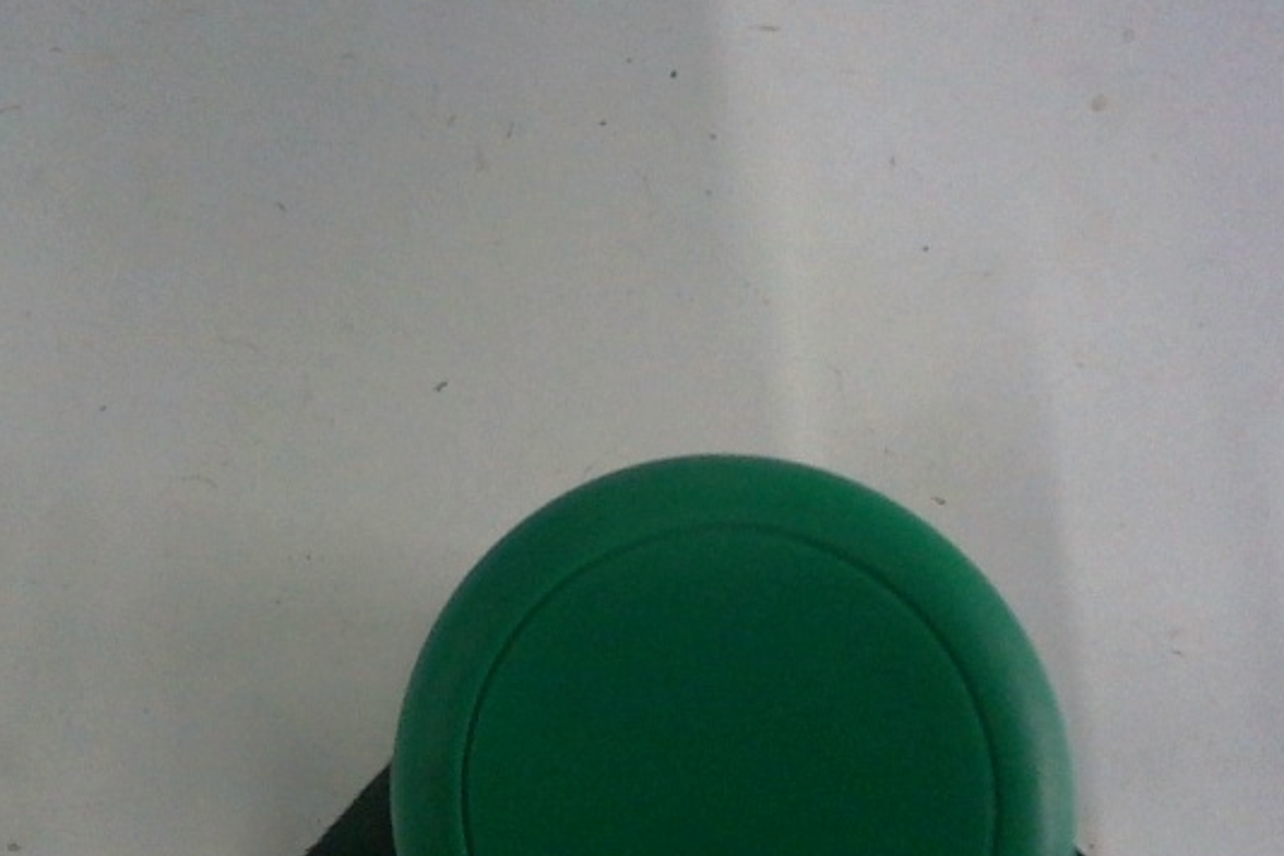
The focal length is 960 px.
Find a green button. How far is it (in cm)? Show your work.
Pixel: (736, 775)
Opposite edges: (390, 770), (1071, 770)
Span in the image = 1071 - 390 = 681 px
True span: about 4.7 cm
Distance from the camera = focal length * true span / span in the image = 960 * 4.7 / 681 = 6.6 cm
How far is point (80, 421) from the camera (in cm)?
14.0
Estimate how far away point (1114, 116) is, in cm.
13.6
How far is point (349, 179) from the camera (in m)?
0.14
